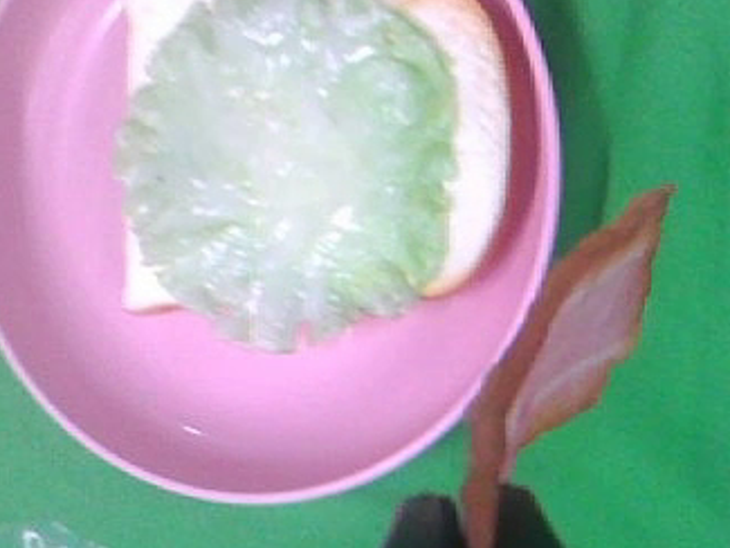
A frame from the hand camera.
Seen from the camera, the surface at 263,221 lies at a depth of 35.2 cm.
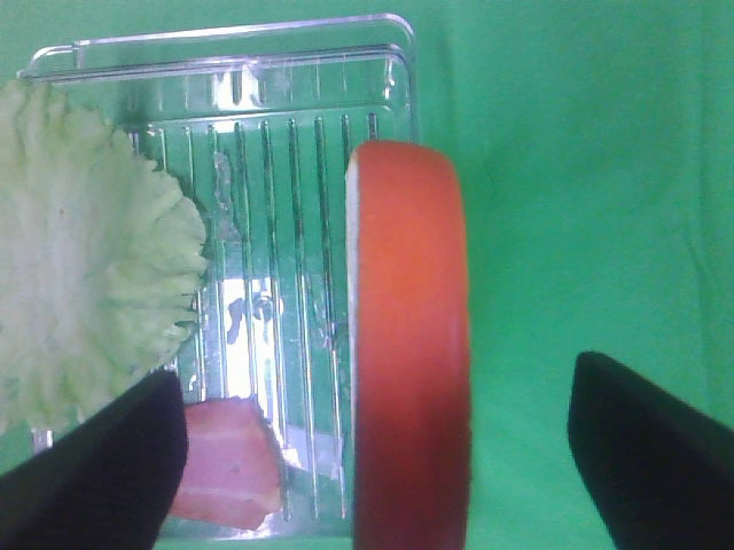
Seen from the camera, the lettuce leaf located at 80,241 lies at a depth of 20.5 cm.
